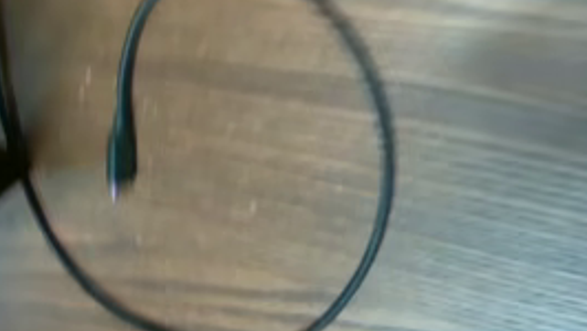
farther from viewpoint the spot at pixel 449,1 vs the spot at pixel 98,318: spot at pixel 98,318
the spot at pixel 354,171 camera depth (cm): 27.6
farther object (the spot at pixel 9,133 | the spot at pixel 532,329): spot at pixel 9,133
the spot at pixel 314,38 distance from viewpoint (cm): 26.7
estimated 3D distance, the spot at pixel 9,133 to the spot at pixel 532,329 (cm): 26.3
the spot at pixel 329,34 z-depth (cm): 26.4
